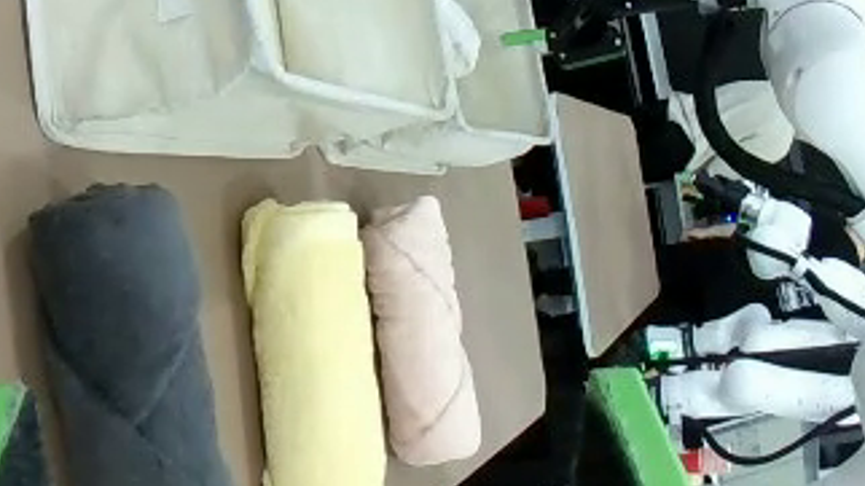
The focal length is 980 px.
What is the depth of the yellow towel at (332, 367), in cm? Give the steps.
True size ≈ 7.6 cm
Edges: (258, 374), (375, 363)
Size in pixels = √((375 - 258)² + (374 - 363)²) = 118 px
Distance = focal length × true size / size in pixels = 980 × 7.6 / 118 = 63.1 cm
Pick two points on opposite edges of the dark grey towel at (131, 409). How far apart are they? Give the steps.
True size ≈ 7.1 cm
Edges: (64, 424), (211, 392)
Size in pixels = √((211 - 64)² + (424 - 392)²) = 150 px
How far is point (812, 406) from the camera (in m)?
1.856
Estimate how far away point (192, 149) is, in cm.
58.3
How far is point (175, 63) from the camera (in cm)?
46.3
